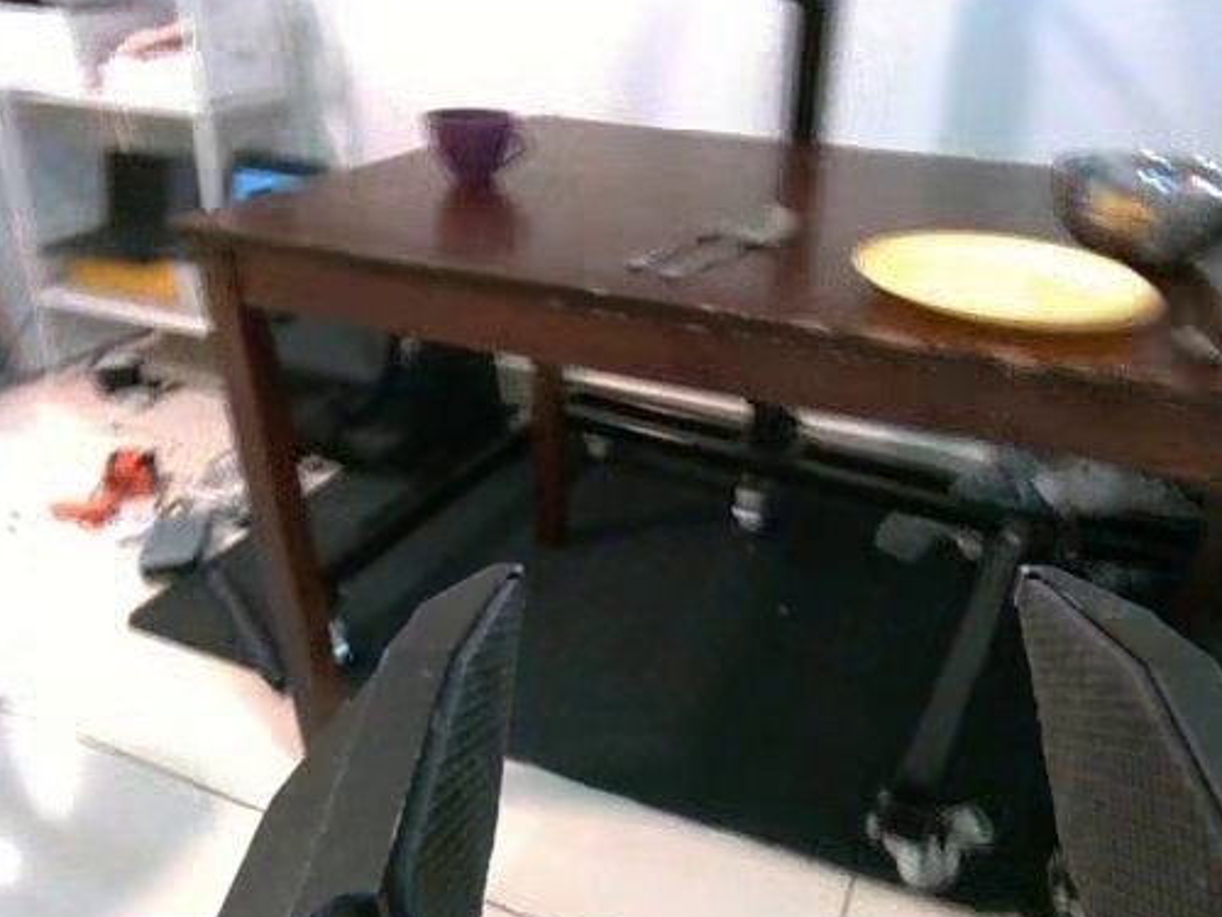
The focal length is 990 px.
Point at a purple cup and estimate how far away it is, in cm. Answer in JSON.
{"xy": [480, 140], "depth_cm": 94.1}
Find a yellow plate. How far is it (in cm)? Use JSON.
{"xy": [1000, 279], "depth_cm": 68.7}
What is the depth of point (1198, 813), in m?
0.073
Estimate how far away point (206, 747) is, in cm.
112.3
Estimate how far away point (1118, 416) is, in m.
0.590
